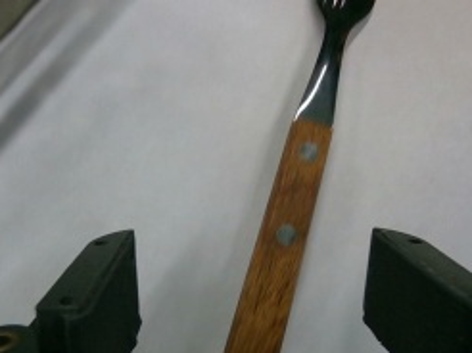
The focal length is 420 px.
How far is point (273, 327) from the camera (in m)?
0.121
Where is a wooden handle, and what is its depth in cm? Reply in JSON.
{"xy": [273, 288], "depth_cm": 12.3}
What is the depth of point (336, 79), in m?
0.143
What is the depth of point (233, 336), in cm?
12.1
